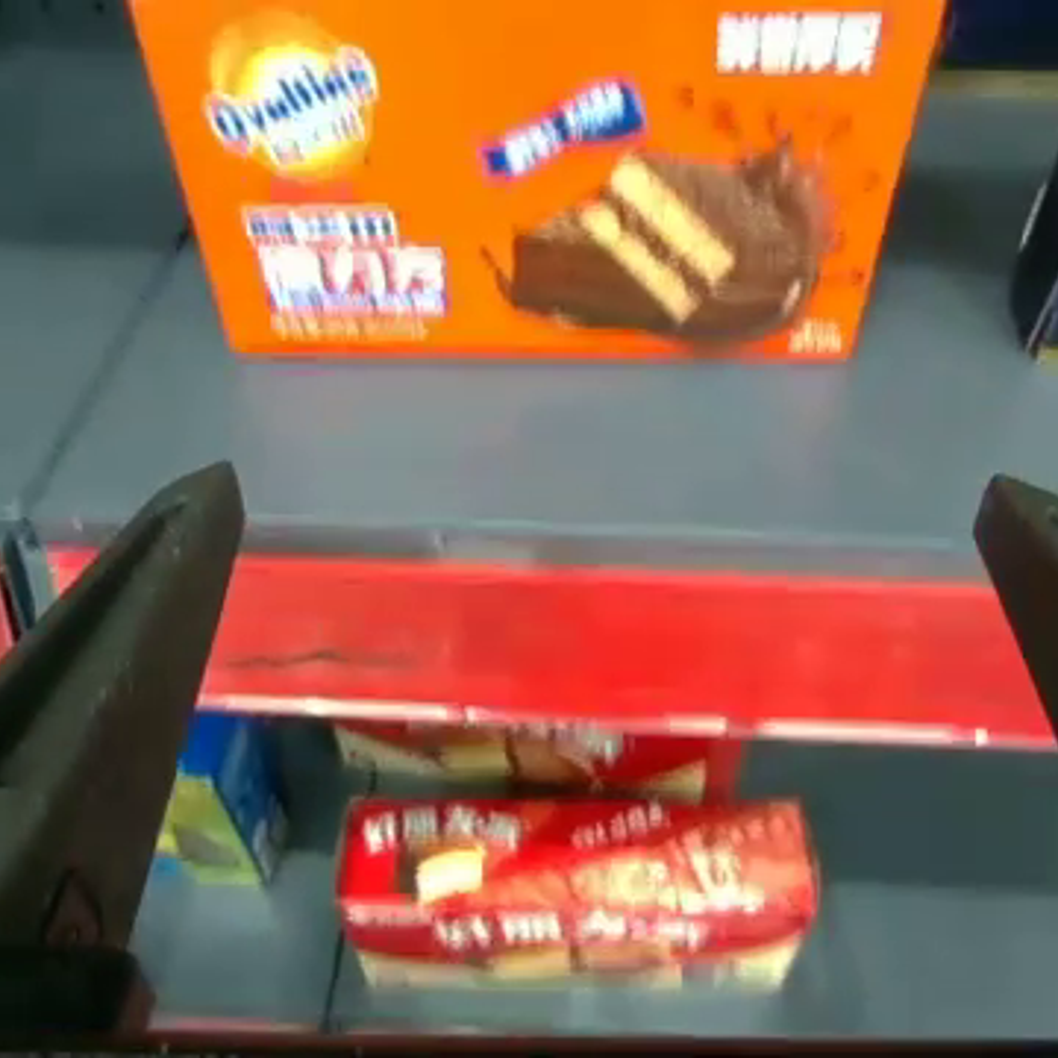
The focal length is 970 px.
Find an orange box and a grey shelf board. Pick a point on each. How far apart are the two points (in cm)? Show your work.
Orange box: at (574, 177), depth ≈ 22.9 cm
Grey shelf board: at (765, 465), depth ≈ 23.8 cm
Difference in the image plane ≈ 8.3 cm
Depth difference = 23.8 - 22.9 = 0.9 cm
Total distance = sqrt(difference in the image plane^2 + depth difference^2) = sqrt(8.3^2 + 0.9^2) = 8.3 cm
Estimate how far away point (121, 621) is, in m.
0.09
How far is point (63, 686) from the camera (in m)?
0.08
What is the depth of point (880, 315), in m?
0.28
